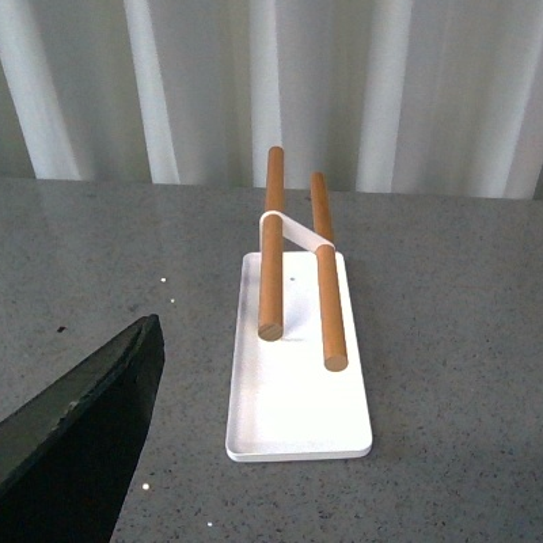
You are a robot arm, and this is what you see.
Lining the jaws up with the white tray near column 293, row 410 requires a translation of 35 mm left and 263 mm down.
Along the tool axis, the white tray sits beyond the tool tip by 212 mm.
